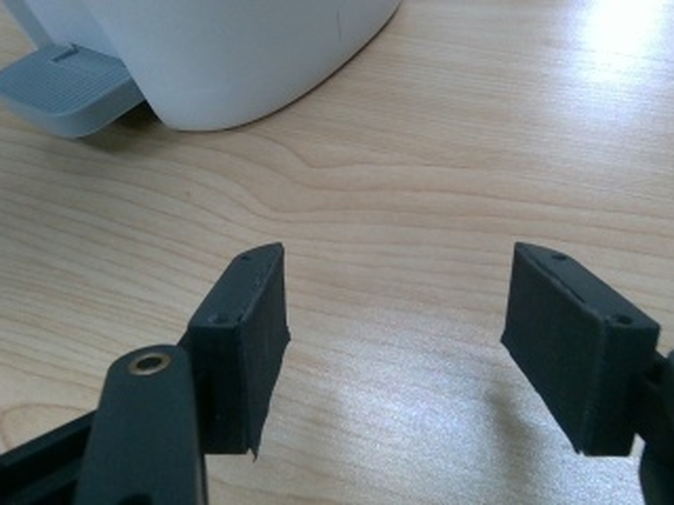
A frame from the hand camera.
Kindly provide the distance between the surface at x=544, y=169 and the surface at x=561, y=182. I need it in inches. Number only.

0.3

What's the as-the-crow-flies distance from the surface at x=3, y=192 to the surface at x=180, y=43 in inches? Number only.

4.2

Tell me if the surface at x=561, y=182 is beyond 9 in from the camera. Write 1 for yes and 0 for no.

0

